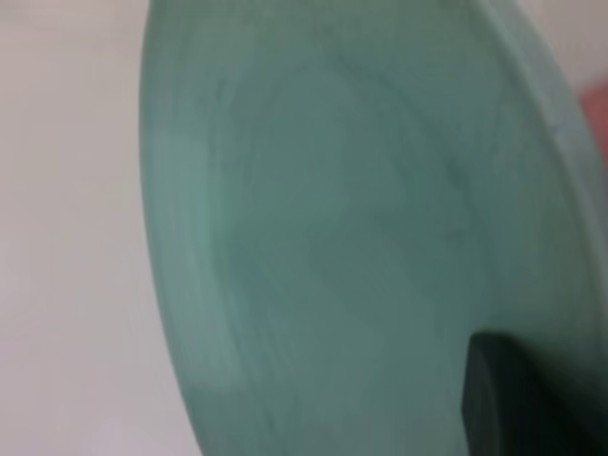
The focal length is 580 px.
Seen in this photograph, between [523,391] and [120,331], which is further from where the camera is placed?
[120,331]

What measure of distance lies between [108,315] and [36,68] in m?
0.134

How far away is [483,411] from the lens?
10.1cm

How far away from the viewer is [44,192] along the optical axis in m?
0.303

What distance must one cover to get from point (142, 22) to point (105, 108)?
0.164 feet

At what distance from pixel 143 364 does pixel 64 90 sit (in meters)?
0.150

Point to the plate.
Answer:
(323, 228)

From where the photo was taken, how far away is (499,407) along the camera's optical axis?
3.75 inches

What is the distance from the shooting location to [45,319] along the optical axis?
30.4 centimetres

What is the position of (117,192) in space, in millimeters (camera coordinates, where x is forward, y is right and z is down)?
(308, -96, -22)

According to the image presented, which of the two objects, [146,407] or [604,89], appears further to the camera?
[146,407]

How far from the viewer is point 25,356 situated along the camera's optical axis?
0.994ft

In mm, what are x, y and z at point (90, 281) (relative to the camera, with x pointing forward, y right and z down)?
(306, -110, 26)

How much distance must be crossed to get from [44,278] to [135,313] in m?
0.050

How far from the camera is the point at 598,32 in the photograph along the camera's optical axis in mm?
341

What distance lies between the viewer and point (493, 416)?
9.4cm

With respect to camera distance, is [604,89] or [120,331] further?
[120,331]

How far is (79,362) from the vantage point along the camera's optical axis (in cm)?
30.6
